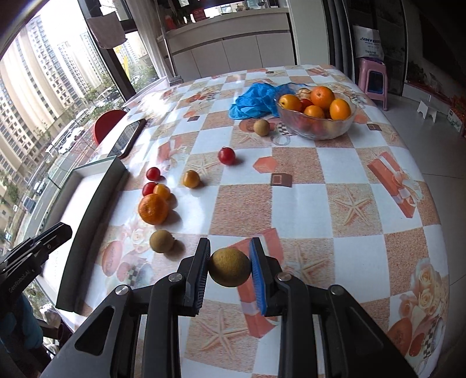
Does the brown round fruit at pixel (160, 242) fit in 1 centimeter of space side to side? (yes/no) No.
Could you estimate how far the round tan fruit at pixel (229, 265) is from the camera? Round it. ~10 centimeters.
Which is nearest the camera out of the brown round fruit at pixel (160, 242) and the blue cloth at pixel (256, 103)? The brown round fruit.
